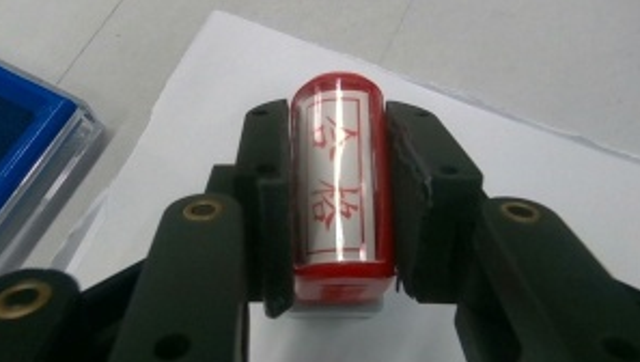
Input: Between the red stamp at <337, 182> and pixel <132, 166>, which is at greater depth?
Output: pixel <132, 166>
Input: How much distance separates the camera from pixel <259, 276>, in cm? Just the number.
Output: 9.0
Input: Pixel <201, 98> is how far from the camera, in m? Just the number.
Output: 0.147
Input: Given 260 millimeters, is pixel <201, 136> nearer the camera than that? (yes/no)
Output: Yes
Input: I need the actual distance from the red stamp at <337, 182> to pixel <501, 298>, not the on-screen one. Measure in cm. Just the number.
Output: 4.3
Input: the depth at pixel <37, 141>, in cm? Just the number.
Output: 12.6
